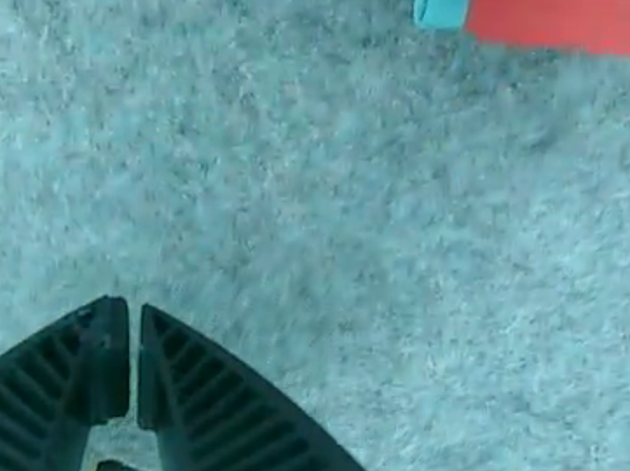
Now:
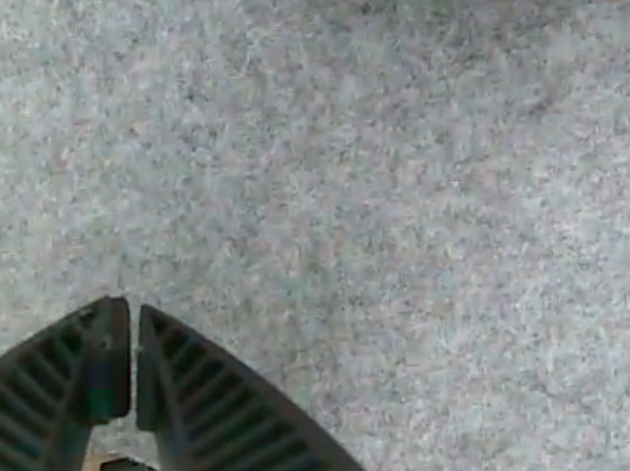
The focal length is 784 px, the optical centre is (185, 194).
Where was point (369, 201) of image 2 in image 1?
[361, 233]
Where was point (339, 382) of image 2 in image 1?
[325, 399]
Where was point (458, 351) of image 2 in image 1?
[444, 373]
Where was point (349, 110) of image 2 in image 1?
[345, 145]
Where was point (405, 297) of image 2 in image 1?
[394, 324]
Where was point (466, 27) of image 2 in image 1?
[471, 61]
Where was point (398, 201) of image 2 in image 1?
[391, 234]
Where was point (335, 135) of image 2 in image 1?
[329, 169]
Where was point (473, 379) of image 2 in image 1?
[458, 398]
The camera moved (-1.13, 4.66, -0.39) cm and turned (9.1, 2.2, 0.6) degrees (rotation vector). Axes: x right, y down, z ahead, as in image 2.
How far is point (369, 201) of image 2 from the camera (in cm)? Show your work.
Same point in image 1: (361, 233)
Lens distortion: small
Corrected for the turn = (361, 233) rotated by (-9.1, -2.2, -0.6) degrees = (334, 357)
Disparity in y = 357 − 201 = 156 px
Pixels from centre = 357 − 194 = 163 px
Depth = (focal length × move down − pixels from centre × move ahead) ÷ disparity = (784 × 4.66 − 163 × (-0.39)) ÷ 156 = (3653.44 − (-63.57)) ÷ 156 = 3717.01 ÷ 156 = 23.8 cm
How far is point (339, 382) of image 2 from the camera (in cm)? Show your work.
Same point in image 1: (325, 399)
Lens distortion: small
Corrected for the turn = (325, 399) rotated by (-9.1, -2.2, -0.6) degrees = (304, 536)
Disparity in y = 536 − 382 = 154 px
Pixels from centre = 536 − 194 = 342 px
Depth = (focal length × move down − pixels from centre × move ahead) ÷ disparity = (784 × 4.66 − 342 × (-0.39)) ÷ 154 = (3653.44 − (-133.38)) ÷ 154 = 3786.82 ÷ 154 = 24.6 cm
